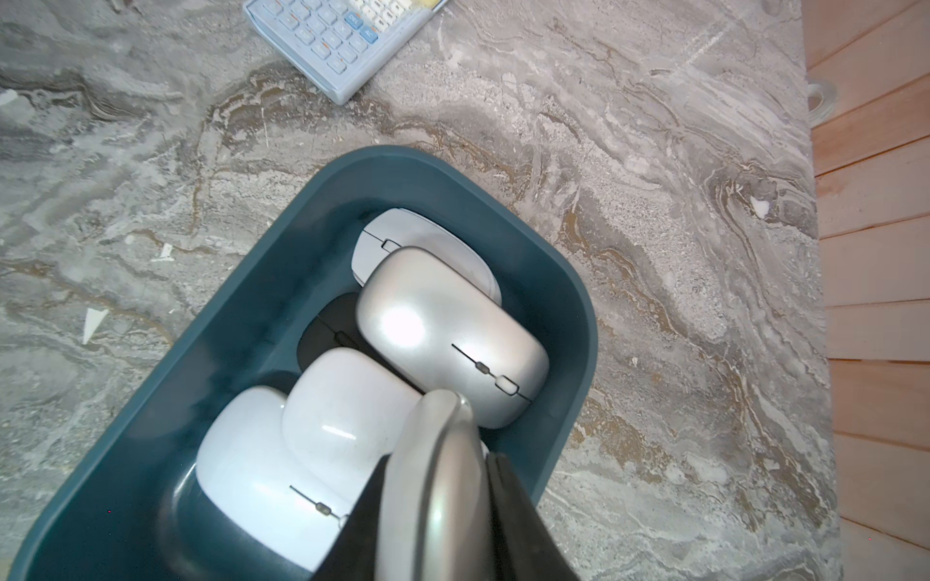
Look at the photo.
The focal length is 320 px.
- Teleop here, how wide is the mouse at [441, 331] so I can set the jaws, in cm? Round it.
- ~6cm
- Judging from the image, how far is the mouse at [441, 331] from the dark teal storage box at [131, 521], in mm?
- ~167mm
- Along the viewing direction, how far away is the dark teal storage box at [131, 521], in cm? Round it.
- ~15cm
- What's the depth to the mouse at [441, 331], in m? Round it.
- ~0.17m
